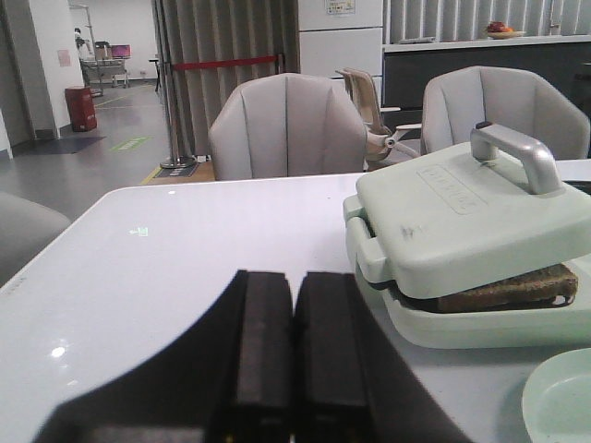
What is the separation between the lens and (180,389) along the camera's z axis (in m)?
0.067

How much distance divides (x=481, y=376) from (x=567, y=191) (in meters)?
0.166

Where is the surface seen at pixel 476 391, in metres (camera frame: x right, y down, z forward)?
(0.141, 0.150, 0.359)

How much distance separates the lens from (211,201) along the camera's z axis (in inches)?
32.82

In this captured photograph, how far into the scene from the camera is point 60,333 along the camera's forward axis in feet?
1.518

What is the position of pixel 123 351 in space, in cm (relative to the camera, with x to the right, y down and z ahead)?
(-16.3, 14.2, 43.0)

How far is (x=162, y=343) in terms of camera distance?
0.438 meters

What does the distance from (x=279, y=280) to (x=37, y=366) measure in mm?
402

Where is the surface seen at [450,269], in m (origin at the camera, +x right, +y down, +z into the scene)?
(0.117, 0.053, 0.347)

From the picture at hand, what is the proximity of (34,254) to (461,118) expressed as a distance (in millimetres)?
1167

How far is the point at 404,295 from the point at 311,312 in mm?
306

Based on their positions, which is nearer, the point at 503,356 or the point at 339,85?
the point at 503,356

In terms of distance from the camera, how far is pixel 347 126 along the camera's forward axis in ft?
4.554

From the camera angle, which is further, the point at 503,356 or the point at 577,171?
the point at 577,171

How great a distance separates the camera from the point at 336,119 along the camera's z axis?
1415mm

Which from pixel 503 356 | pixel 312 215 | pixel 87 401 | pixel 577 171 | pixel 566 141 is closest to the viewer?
pixel 87 401

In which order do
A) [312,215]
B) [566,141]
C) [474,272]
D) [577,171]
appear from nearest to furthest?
[474,272] < [312,215] < [577,171] < [566,141]

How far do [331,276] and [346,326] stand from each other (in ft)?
0.073

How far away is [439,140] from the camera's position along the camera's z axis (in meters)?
1.302

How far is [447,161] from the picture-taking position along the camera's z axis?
1.700 feet

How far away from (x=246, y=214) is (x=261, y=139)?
0.760 metres

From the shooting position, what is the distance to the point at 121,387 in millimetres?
66

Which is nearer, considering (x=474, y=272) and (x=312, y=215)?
(x=474, y=272)
